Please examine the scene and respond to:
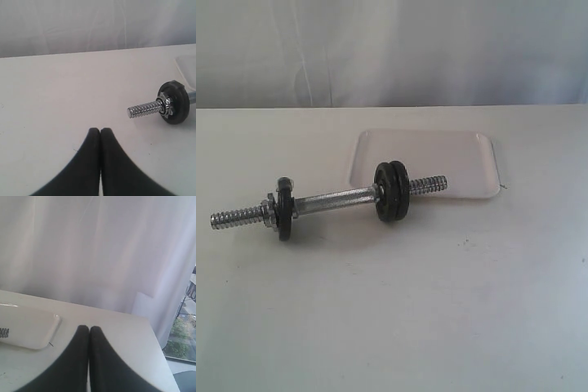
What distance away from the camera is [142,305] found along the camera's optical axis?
0.827 m

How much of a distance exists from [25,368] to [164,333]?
1.935ft

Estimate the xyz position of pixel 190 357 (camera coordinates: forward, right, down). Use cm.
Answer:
(173.3, 75.9, 52.4)

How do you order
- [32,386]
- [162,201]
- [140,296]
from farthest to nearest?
[140,296], [162,201], [32,386]

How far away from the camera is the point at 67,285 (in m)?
0.817

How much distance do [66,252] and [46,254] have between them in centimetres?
8.0

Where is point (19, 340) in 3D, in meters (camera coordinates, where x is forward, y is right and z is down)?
(0.557, -0.216, 0.129)

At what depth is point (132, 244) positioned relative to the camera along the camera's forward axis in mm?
731

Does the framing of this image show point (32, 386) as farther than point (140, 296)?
No

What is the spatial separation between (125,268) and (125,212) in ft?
0.649

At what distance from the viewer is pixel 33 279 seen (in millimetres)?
821

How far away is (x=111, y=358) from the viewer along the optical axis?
0.274 ft

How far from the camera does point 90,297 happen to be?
2.731 feet

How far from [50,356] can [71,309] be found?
252mm

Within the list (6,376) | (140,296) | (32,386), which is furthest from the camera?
(140,296)

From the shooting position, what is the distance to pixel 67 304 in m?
0.785

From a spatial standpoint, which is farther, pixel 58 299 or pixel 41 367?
pixel 58 299

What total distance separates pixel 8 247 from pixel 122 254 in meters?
0.444

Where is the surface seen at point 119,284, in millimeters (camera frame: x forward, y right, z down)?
(797, 86, -36)

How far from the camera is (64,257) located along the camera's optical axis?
77.0 centimetres

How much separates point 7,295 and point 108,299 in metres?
0.401

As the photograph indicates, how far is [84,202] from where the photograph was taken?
68.1 centimetres

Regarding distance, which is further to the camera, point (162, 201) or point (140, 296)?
point (140, 296)
